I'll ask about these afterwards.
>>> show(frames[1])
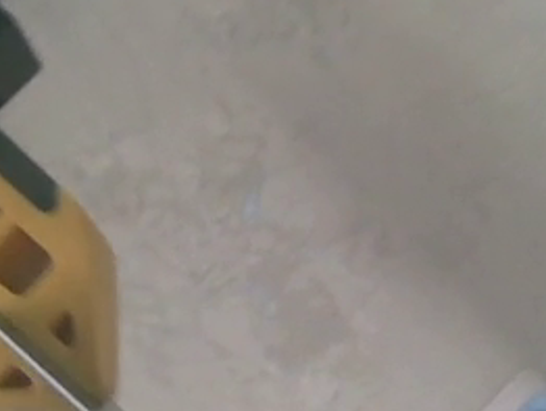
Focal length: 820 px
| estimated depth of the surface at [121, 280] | 17.7 in |
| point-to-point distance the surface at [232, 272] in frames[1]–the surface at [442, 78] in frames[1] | 6.0 in |
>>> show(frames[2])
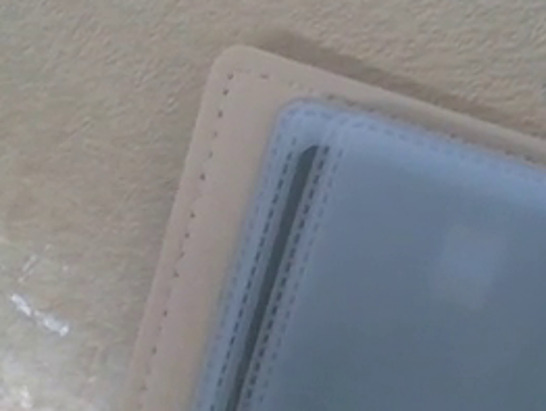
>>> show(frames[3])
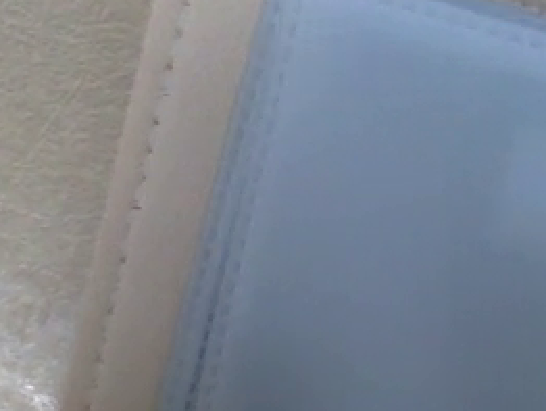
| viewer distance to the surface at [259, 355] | 3.7 in |
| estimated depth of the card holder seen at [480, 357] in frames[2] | 4.6 in |
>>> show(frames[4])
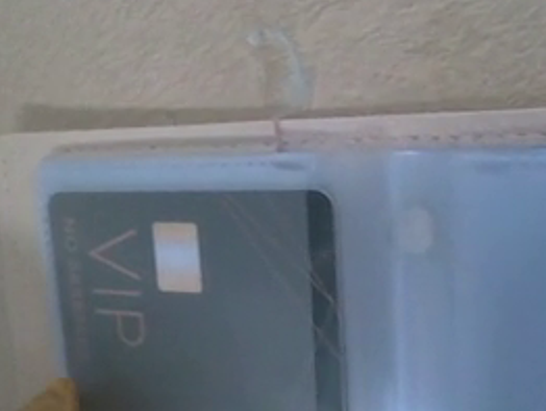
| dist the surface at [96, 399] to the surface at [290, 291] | 1.9 in |
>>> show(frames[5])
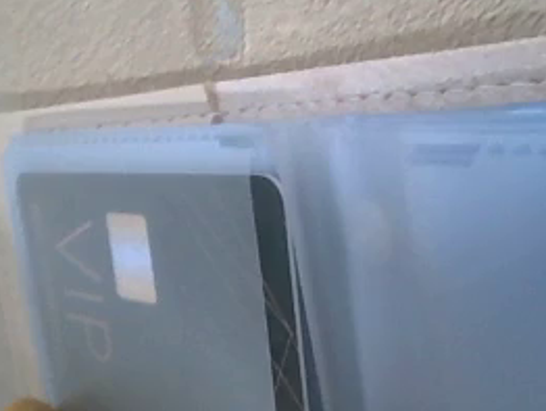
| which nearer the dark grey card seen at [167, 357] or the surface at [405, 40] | the surface at [405, 40] |
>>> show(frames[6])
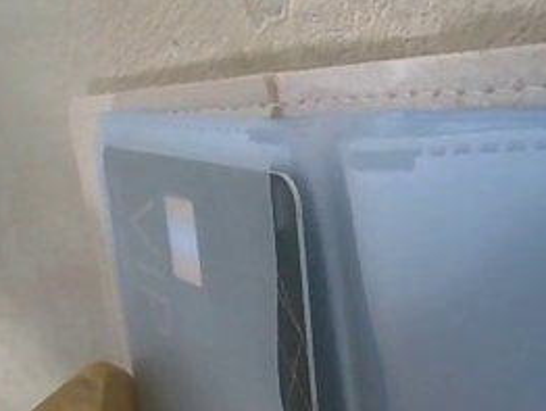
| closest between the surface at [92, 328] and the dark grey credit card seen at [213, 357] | the dark grey credit card seen at [213, 357] |
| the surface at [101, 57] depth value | 5.3 in |
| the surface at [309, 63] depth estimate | 3.6 in |
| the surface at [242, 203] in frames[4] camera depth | 4.9 in |
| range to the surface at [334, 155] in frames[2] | 4.8 in |
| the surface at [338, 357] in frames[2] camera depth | 4.7 in |
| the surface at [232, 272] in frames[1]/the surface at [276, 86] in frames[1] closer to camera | the surface at [232, 272] in frames[1] |
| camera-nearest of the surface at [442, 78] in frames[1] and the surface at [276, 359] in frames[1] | the surface at [276, 359] in frames[1] |
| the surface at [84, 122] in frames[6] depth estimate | 5.7 in |
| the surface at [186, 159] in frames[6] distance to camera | 4.2 in |
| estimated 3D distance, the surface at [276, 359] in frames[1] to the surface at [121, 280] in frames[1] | 4.4 in |
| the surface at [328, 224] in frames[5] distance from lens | 3.2 in |
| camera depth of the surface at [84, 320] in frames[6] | 6.8 in |
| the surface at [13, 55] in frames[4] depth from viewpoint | 6.2 in |
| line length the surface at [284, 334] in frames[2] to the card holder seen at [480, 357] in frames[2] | 1.1 in |
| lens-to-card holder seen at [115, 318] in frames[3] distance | 3.8 in |
